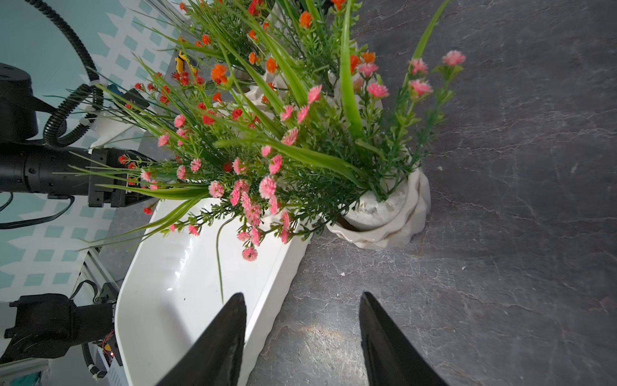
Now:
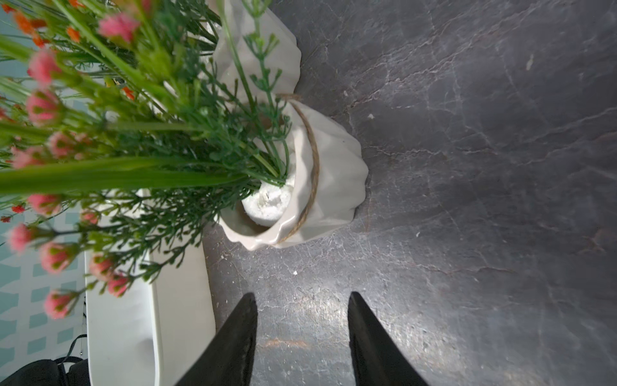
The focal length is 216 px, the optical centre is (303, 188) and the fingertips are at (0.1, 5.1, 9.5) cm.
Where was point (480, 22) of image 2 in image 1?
[542, 128]
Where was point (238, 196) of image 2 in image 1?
[355, 200]
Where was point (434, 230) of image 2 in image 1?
[478, 268]
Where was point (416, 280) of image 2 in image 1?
[456, 303]
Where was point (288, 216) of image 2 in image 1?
[394, 224]
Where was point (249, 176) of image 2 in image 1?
[370, 188]
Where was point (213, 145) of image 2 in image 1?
[375, 165]
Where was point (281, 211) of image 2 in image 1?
[378, 219]
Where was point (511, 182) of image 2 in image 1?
[546, 247]
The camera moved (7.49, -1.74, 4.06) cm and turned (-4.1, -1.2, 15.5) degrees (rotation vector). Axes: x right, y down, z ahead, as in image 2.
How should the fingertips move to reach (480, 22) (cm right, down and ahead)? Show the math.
In image 1: (542, 128)
Lens distortion: small
Without the rotation = (542, 128) rotated by (4.1, 1.2, -15.5) degrees = (532, 43)
Shift in x = 532 - 480 = 52 px
Pixels from centre = 532 - 303 = 229 px
Depth = (focal length × move right - pixels from centre × move ahead) / shift = (216 × 7.49 - 229 × 4.06) / 52 = (1617.84 - 929.74) / 52 = 688.1 / 52 = 13.2 cm
Right of the camera ≈ 10.8 cm
Down from the camera ≈ -9.4 cm
Offset = (right, down, depth) - fingertips = (10.8, -9.4, 13.2) - (0.1, 5.1, 9.5) = (10.7, -14.5, 3.7) cm
Between the fingers? no
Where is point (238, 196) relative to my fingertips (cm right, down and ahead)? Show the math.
In image 1: (355, 200)
Lens distortion: small
Without the rotation = (355, 200) rotated by (4.1, 1.2, -15.5) degrees = (359, 170)
Shift in x = 359 - 238 = 121 px
Pixels from centre = 359 - 303 = 56 px
Depth = (focal length × move right - pixels from centre × move ahead) / shift = (216 × 7.49 - 56 × 4.06) / 121 = (1617.84 - 227.36) / 121 = 1390.48 / 121 = 11.5 cm
Right of the camera = (x - centre x) × depth / focal length = (238 - 303) × 11.5 / 216 = -3.5 cm
Down from the camera = (y - centre y) × depth / focal length = (196 - 188) × 11.5 / 216 = 0.4 cm
Offset = (right, down, depth) - fingertips = (-3.5, 0.4, 11.5) - (0.1, 5.1, 9.5) = (-3.6, -4.7, 2.0) cm
Between the fingers? no
